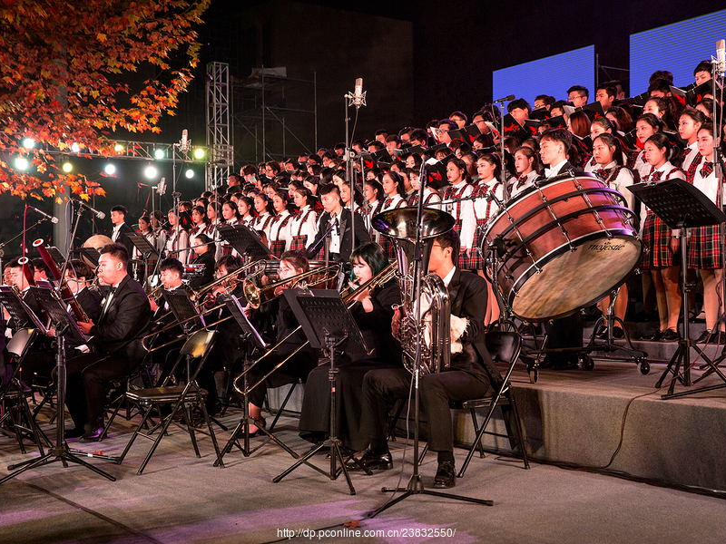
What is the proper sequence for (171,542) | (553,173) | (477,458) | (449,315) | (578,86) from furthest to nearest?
(578,86), (553,173), (477,458), (449,315), (171,542)

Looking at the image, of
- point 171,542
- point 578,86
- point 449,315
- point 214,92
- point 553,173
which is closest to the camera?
point 171,542

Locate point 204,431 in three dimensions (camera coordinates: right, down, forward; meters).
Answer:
(-1.36, 1.37, 6.20)

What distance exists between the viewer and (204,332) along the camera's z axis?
5639 mm

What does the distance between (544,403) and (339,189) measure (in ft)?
16.8

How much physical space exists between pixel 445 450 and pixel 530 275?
124 centimetres

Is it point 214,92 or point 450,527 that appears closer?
point 450,527

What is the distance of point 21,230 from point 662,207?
16.3m

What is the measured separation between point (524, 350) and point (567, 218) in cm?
116

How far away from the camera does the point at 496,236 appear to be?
4739mm

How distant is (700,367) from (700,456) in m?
1.51

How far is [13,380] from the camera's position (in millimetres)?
5532

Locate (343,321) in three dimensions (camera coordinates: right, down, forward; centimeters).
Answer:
(-12, 30, 439)

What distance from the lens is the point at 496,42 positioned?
48.8 ft

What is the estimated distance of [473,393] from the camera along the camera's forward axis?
14.7 ft

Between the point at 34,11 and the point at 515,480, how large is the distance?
768cm

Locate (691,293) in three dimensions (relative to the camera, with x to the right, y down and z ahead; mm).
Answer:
(2780, 181, 6125)

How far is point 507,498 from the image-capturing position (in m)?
4.00

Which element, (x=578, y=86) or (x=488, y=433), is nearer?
(x=488, y=433)

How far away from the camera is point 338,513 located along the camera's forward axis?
150 inches

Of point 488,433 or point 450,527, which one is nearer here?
point 450,527

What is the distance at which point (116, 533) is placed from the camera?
359cm

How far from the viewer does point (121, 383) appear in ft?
21.6
